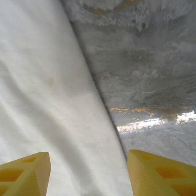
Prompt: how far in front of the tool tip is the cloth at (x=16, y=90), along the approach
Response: 7.5 centimetres from the fingertips.

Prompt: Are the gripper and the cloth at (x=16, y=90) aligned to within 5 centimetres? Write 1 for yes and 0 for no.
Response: 0

